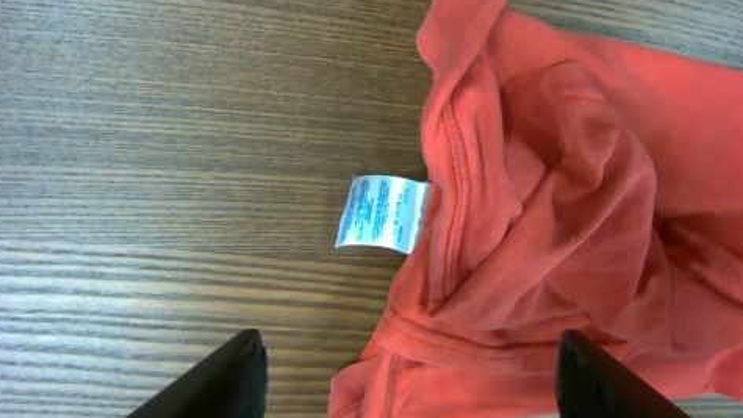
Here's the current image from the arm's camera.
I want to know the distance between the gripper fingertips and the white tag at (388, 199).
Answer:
Around 12.6 centimeters.
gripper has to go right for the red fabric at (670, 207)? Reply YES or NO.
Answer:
YES.
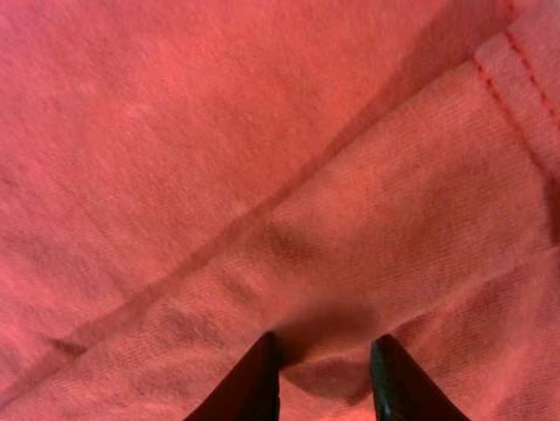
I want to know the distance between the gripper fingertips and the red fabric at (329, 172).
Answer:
Around 4.6 centimeters.
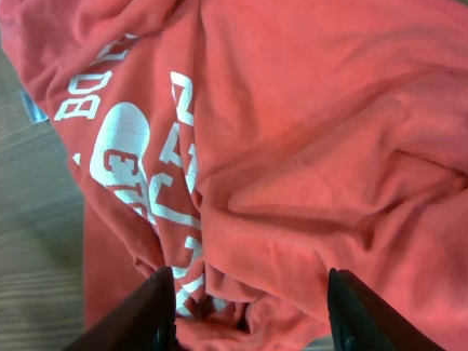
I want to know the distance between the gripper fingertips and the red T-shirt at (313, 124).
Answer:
Around 14.7 centimeters.
